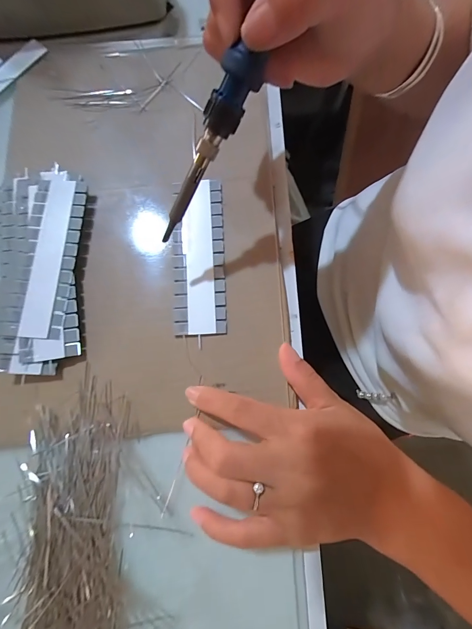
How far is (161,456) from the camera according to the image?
0.217 meters

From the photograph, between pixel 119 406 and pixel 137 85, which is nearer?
pixel 119 406

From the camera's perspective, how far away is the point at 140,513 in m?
0.206

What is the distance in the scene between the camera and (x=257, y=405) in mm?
196

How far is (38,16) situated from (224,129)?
0.278 m

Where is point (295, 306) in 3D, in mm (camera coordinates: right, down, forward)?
(47, -7, 242)

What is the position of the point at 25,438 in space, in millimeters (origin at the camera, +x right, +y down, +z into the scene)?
(-149, 88, 217)

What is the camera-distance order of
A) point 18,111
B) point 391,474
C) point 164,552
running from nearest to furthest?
point 391,474 < point 164,552 < point 18,111

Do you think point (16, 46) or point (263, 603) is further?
point (16, 46)

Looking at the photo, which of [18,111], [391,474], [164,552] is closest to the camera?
[391,474]

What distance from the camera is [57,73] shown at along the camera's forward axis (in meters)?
0.278

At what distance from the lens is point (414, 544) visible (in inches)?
7.04

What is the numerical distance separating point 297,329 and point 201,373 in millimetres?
80

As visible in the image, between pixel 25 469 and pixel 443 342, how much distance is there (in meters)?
0.296

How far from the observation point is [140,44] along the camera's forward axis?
28.1 centimetres

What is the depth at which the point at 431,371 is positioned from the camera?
0.227 metres

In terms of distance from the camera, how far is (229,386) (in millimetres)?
222

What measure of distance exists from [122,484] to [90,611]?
0.243 feet

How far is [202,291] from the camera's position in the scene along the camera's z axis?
0.233 meters

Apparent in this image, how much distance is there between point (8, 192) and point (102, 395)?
18.6cm

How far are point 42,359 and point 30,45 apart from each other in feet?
0.976

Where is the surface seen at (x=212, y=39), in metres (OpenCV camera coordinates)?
(-0.013, -0.148, 0.165)
